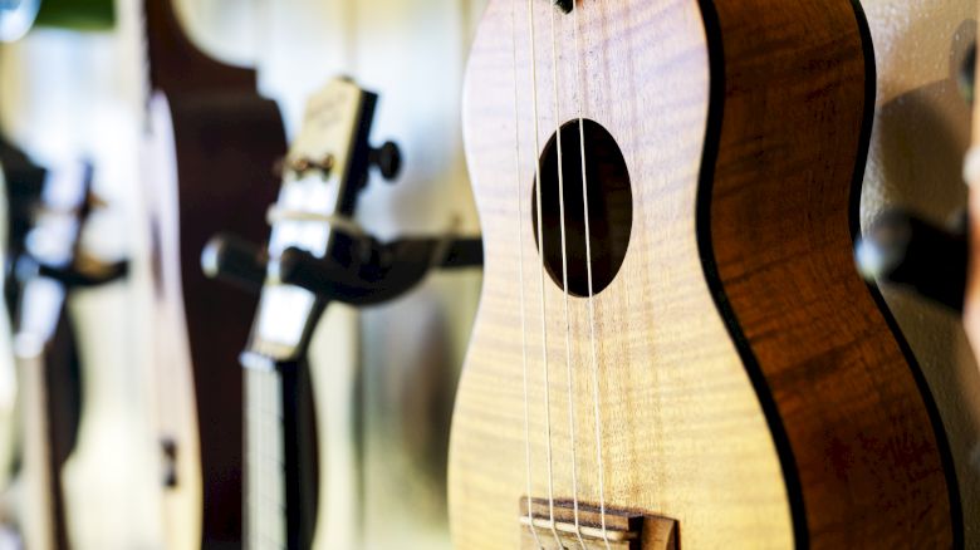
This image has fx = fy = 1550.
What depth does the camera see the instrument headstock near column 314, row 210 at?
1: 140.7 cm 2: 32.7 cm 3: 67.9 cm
3

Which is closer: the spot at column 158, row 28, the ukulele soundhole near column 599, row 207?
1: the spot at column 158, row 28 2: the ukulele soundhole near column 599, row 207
2

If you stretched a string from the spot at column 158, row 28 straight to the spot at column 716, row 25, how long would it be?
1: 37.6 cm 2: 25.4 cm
1

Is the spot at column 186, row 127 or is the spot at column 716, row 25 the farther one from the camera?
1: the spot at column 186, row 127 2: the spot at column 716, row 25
1

